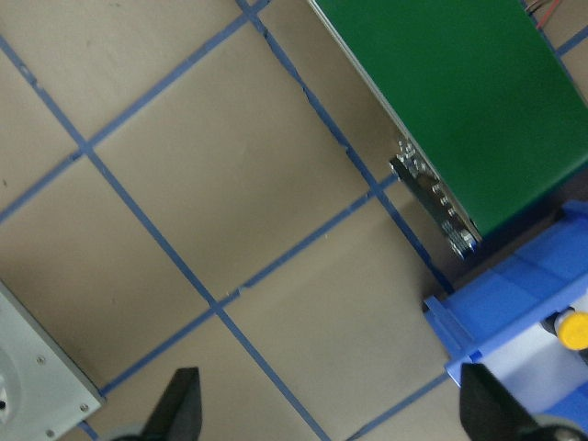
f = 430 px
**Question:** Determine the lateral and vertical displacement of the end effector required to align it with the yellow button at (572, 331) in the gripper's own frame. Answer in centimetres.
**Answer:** 25.2 centimetres to the right, 7.5 centimetres down

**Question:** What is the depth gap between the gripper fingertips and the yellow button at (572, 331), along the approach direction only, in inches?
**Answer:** 9.5 inches

